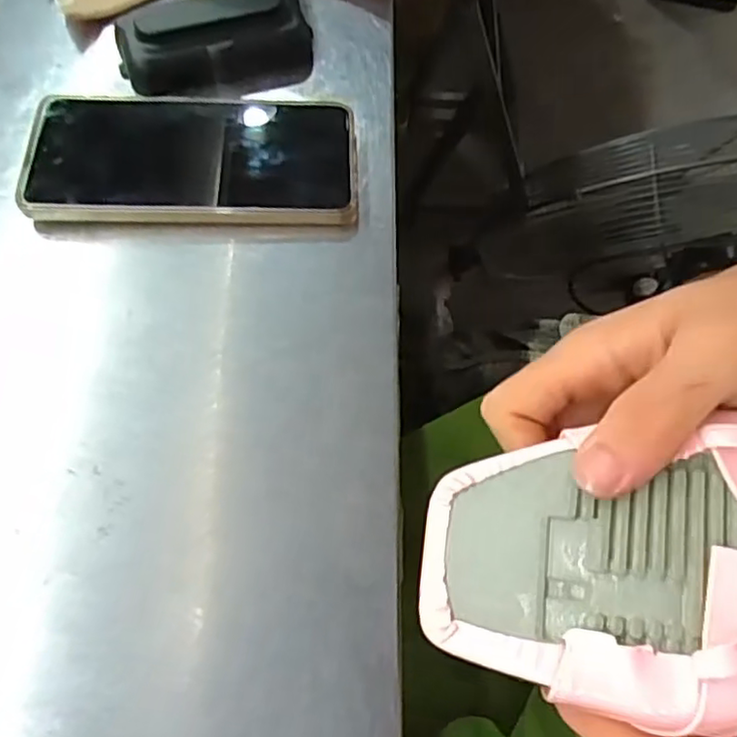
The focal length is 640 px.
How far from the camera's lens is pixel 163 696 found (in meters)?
0.231

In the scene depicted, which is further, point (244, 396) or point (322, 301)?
point (322, 301)

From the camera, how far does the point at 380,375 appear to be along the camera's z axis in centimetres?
29.0

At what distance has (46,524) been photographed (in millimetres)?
255

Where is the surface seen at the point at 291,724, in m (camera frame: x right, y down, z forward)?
(-0.028, 0.128, 0.229)

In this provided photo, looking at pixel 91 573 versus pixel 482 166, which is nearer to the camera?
pixel 91 573

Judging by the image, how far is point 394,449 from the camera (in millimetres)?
275

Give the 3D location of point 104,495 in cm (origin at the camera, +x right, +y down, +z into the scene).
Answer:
(-10.8, 5.2, 26.1)

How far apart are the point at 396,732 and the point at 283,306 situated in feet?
0.611

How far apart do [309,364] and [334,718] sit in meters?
0.144

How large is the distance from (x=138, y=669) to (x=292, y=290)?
6.88 inches

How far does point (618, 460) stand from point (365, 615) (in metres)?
0.114

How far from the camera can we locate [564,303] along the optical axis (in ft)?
2.969

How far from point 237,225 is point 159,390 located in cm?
9.4

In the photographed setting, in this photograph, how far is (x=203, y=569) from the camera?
0.251m

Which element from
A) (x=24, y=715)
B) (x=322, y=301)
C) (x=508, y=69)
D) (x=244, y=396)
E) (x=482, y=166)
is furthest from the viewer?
(x=508, y=69)

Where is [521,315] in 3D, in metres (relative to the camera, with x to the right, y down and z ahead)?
(0.215, -0.074, 0.908)

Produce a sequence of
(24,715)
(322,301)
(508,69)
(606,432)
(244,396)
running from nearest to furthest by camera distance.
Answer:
(606,432) < (24,715) < (244,396) < (322,301) < (508,69)

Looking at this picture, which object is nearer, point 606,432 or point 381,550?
point 606,432

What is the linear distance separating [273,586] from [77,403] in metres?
0.116

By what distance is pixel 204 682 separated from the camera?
0.766 feet

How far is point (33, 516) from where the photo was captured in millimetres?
257

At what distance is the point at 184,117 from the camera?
1.102ft
